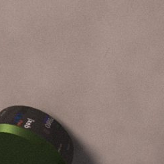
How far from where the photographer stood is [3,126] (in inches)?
4.35

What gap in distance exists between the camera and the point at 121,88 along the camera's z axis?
123 millimetres

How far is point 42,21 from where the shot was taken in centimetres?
11.4

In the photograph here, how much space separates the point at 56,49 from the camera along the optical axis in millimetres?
120

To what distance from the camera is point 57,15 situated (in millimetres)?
111

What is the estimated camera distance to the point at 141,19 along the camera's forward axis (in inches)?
4.09

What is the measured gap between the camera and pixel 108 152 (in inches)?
5.77

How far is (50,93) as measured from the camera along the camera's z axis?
0.133 m

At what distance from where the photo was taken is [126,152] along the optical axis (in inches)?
5.65
